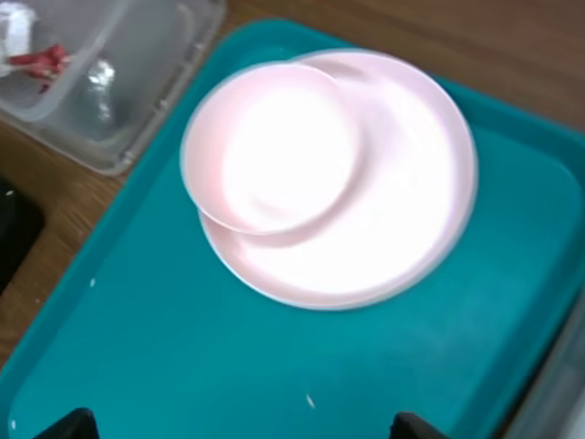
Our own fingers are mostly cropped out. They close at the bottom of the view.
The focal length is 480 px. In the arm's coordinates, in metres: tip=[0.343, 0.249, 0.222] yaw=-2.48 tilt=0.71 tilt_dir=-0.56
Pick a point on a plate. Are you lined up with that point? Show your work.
Plate: pixel (337, 265)
Where the gripper would land if lowered vertically: (341, 394)
Gap right in the image ≈ 0.002 m
Gap up in the image ≈ 0.085 m
Image right, in the arm's axes = (cos(yaw), sin(yaw)) = (cos(-2.48), sin(-2.48)) = (-0.789, -0.614)
Image up, in the arm's axes = (-sin(yaw), cos(yaw)) = (0.614, -0.789)
Move = gap right × image right + gap up × image up = 0.002 × (-0.789, -0.614) + 0.085 × (0.614, -0.789) = (0.051, -0.068) m
Goal = tip + move = (0.343, 0.249) + (0.051, -0.068) = (0.394, 0.181) m
Length of the move = √(0.051² + (-0.068)²) = 0.085 m
Lined up (within 0.02 m)? 0.085 ≥ 0.02, so no
